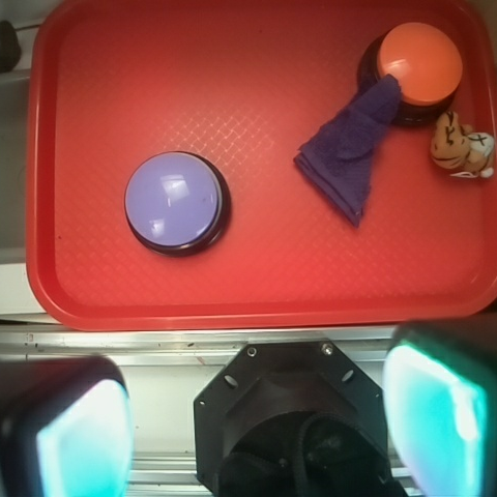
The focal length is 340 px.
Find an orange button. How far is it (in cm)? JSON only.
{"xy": [417, 54], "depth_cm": 26.2}
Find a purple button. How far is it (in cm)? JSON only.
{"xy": [178, 197], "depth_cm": 26.2}
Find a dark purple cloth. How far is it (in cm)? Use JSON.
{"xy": [334, 159], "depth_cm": 27.8}
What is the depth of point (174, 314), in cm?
28.4
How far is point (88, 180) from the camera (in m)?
0.296
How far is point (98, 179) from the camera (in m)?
0.296
